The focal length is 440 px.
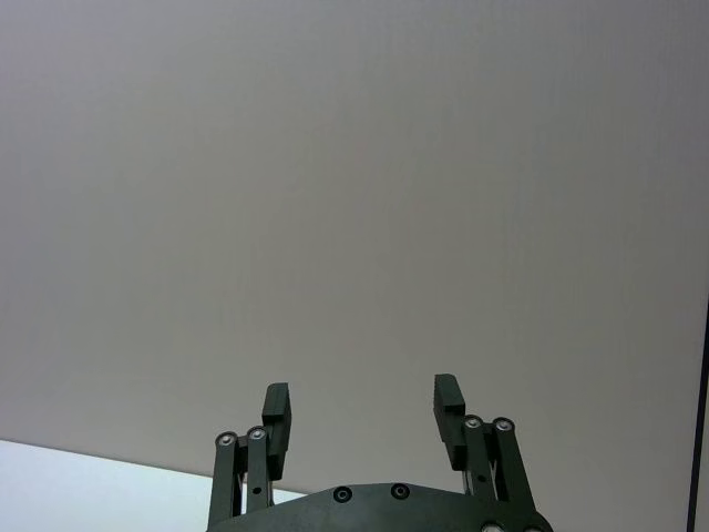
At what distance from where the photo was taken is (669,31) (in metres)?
0.239

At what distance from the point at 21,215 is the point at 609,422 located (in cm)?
55.2

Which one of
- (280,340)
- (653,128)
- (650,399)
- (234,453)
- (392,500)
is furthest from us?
(280,340)

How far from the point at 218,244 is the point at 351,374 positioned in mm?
156

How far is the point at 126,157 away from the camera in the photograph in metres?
0.381

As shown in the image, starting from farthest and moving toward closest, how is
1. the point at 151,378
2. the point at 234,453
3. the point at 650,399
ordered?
the point at 151,378, the point at 650,399, the point at 234,453

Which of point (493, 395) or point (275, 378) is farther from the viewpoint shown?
point (275, 378)

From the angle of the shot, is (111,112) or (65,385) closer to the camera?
(111,112)

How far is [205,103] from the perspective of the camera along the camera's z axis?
34.6 centimetres

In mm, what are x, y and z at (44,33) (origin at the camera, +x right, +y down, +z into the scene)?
(-269, -204, 379)

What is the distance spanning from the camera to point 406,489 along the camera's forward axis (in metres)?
0.107

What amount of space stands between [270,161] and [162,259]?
5.70 inches

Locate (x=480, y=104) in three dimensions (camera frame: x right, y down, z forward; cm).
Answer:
(8.2, -10.4, 28.0)

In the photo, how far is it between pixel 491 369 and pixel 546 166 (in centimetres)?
14.6

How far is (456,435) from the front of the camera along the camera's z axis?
14.2 centimetres

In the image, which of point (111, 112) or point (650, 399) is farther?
point (111, 112)

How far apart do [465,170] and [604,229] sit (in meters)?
0.094

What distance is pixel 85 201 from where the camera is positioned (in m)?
0.407

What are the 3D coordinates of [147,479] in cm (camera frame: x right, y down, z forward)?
(-20.9, 21.7, 44.1)

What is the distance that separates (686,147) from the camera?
0.813 feet

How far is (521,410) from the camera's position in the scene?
12.47 inches

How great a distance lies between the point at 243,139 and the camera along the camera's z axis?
34.2 centimetres

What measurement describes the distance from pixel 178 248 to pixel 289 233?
0.368 feet
